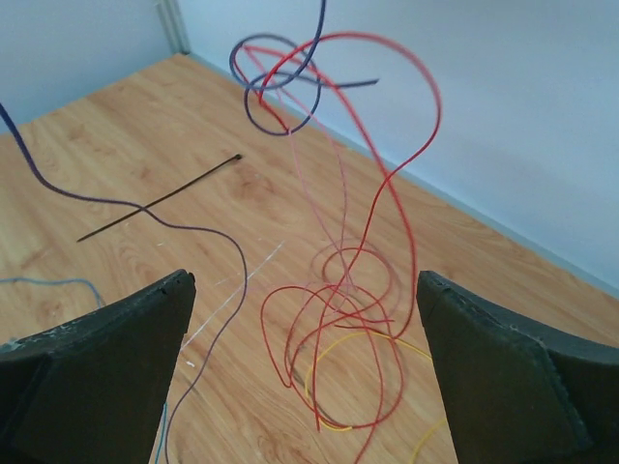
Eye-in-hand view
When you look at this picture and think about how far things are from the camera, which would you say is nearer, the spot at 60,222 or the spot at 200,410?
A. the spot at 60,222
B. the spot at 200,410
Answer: B.
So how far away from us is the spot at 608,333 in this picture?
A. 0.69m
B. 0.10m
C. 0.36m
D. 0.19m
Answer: C.
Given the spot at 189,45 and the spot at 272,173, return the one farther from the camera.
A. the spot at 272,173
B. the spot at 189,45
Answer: B.
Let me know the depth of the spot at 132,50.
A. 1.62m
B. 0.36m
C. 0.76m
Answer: C.
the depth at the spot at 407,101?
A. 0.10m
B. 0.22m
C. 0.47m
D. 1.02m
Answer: C.
